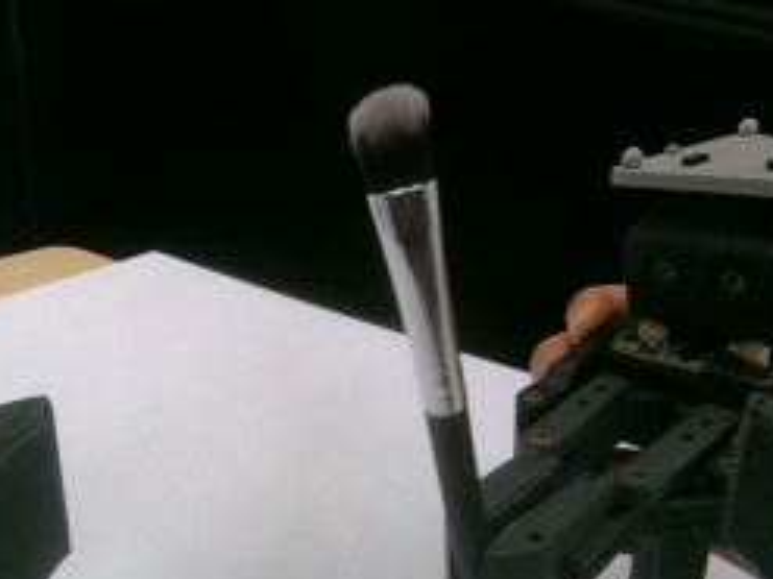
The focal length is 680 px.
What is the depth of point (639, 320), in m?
0.218
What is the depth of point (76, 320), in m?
0.462
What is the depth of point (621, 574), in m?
0.328
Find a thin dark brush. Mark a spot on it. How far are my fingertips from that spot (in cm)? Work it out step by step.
Where the fingertips would meet: at (384, 420), depth: about 11.4 cm
Thin dark brush: at (392, 114), depth: about 8.8 cm
Ahead = object depth - fingertip depth = 8.8 - 11.4 = -2.6 cm
Right of the fingertips: about -0.1 cm
Down from the fingertips: about -4.1 cm
Straight-line distance = sqrt(ahead^2 + right^2 + down^2) = sqrt((-2.6)^2 + (-0.1)^2 + (-4.1)^2) = 4.9 cm
